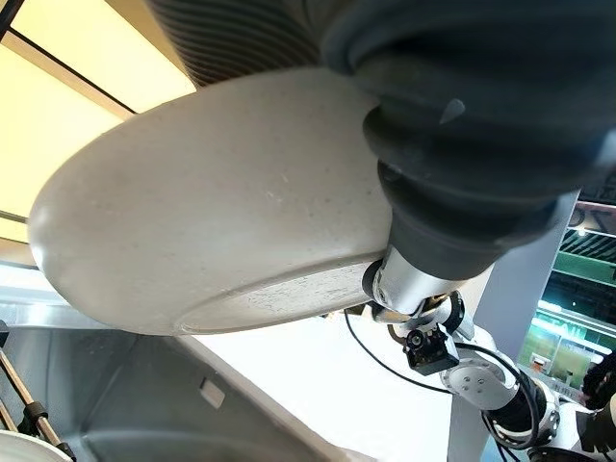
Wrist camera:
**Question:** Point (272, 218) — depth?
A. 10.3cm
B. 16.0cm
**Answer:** A. 10.3cm

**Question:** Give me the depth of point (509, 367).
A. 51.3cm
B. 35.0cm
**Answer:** B. 35.0cm

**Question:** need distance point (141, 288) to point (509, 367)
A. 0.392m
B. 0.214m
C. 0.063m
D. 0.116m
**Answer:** A. 0.392m

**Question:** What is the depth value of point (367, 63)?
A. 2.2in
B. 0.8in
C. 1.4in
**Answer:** A. 2.2in

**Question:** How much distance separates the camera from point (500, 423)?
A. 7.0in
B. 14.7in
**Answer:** B. 14.7in

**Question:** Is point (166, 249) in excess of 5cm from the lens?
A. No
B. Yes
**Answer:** B. Yes

